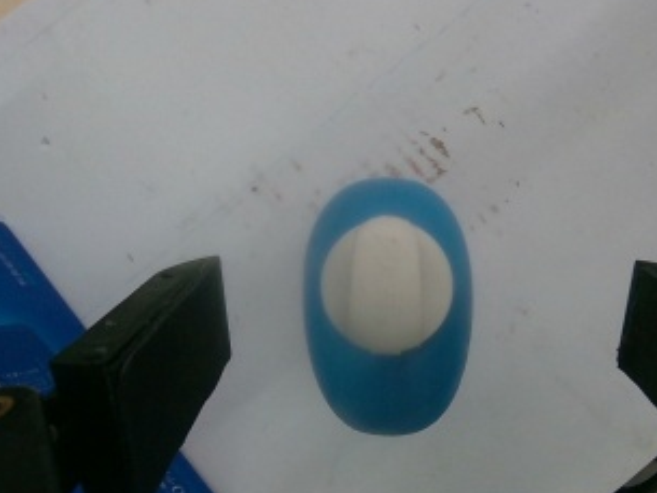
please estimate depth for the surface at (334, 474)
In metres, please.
0.294

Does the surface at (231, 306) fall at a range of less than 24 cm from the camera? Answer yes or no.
no

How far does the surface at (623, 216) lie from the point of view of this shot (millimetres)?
284

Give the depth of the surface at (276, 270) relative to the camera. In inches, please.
12.2

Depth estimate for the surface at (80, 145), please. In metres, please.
0.334

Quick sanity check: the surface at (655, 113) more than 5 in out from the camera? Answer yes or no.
yes

